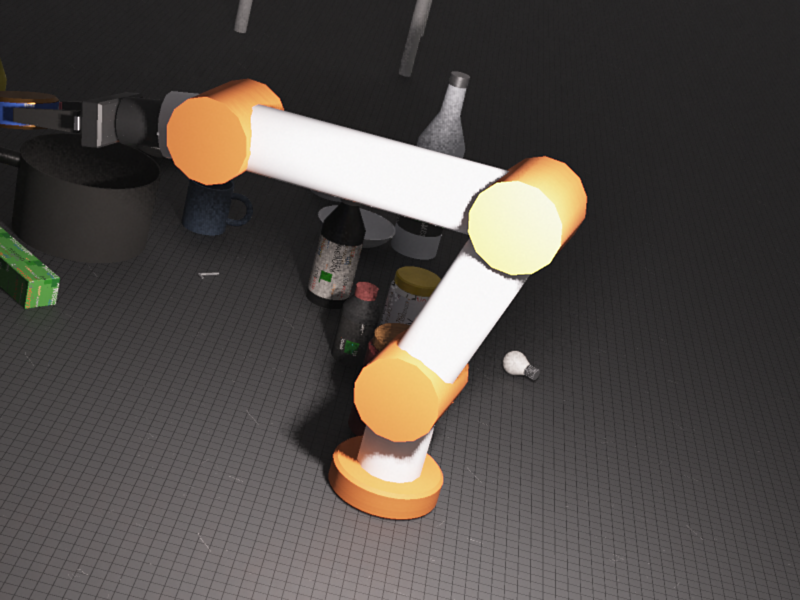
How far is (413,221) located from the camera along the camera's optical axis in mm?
2372

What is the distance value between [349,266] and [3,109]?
593mm

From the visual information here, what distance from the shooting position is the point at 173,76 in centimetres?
292.5

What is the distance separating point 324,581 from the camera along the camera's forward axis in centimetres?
155.5

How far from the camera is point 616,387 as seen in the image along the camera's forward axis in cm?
214.7

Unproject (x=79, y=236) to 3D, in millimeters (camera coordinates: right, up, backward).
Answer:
(-445, 88, -2071)

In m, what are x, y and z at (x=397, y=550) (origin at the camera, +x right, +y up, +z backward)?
(-0.003, -0.275, -1.639)

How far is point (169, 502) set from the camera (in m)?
1.616

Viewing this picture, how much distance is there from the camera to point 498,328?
87.84 inches

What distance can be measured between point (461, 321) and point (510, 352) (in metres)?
0.504

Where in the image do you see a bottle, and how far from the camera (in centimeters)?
[356, 325], 198.2 centimeters

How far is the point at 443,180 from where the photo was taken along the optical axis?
1.570 meters

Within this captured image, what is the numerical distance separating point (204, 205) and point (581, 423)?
66.8 cm

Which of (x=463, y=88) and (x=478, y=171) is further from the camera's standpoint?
(x=463, y=88)

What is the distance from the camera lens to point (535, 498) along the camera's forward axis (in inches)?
71.32

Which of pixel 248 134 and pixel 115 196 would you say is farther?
pixel 115 196

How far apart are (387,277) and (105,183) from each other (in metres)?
0.450
